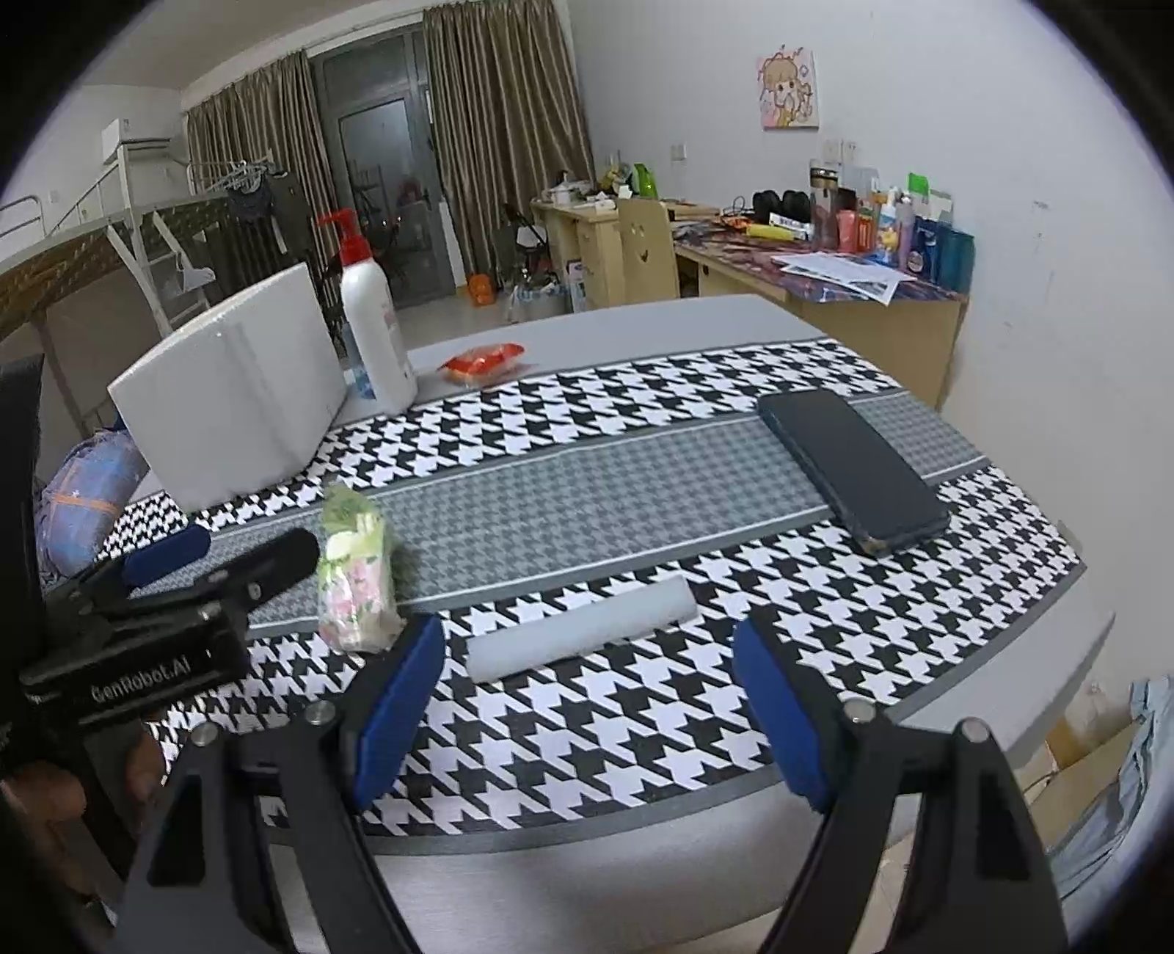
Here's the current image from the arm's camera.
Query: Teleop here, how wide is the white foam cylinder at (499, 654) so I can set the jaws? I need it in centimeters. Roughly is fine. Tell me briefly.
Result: Around 2 centimetres, I'd say.
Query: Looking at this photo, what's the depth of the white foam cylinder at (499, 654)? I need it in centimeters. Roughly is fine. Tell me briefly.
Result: Depth: 19 centimetres.
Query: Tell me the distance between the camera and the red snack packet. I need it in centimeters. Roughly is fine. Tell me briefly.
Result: Maybe 40 centimetres.
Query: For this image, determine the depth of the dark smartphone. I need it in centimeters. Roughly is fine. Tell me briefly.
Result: 24 centimetres from the camera.
